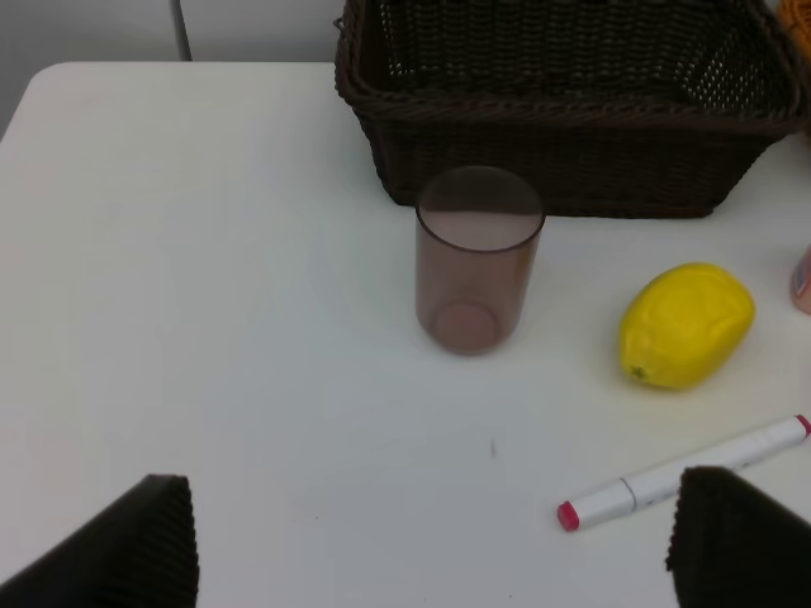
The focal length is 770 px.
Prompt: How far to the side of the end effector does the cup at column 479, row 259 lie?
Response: Right 0.03 metres.

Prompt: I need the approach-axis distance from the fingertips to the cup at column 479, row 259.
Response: 0.26 metres.

